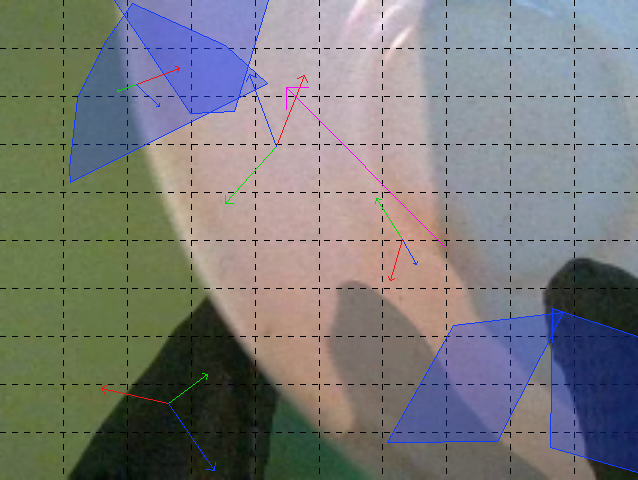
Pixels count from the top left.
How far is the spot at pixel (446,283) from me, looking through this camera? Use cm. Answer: 12.1 centimeters
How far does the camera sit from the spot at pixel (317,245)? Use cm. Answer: 10.5 centimeters
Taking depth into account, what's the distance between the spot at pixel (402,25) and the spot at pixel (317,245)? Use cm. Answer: 6.2 centimeters
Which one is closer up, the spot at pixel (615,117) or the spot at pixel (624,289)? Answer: the spot at pixel (624,289)
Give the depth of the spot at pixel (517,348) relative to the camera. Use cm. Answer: 11.4 centimeters
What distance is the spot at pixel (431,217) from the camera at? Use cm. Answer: 12.6 centimeters
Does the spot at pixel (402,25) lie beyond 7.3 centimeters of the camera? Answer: yes
